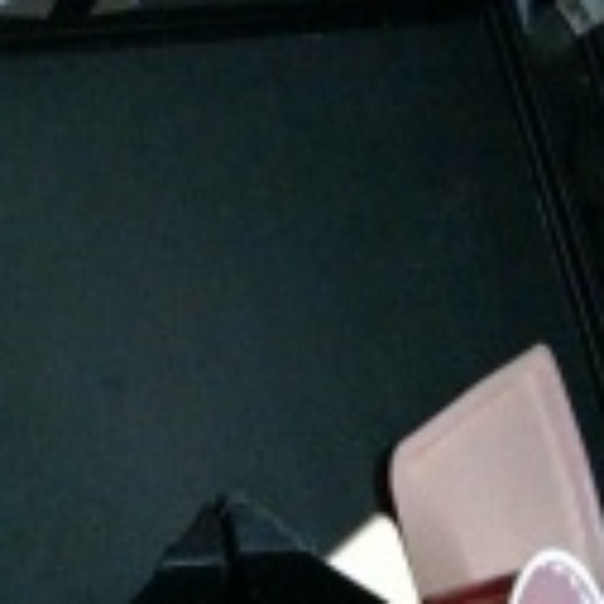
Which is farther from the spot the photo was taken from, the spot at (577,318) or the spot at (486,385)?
spot at (577,318)

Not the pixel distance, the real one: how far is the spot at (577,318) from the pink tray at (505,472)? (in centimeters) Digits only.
17.1

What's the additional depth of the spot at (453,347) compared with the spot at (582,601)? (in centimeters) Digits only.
16.7

